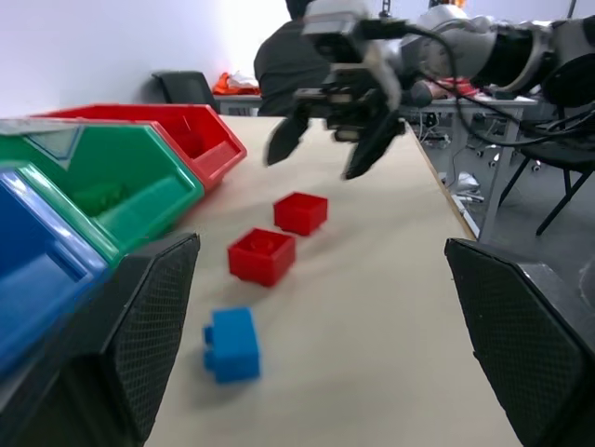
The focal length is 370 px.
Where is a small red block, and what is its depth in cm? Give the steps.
Pixel: (263, 255)
Endpoints: (227, 249), (292, 264)
Span in the image = sqrt((292 - 227)**2 + (264 - 249)**2) = 67 px
Real span ~ 4.2 cm
Depth = focal length * real span / span in the image = 370 * 4.2 / 67 = 23.2 cm
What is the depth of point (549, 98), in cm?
35.0
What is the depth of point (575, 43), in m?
0.320
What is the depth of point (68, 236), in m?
0.177
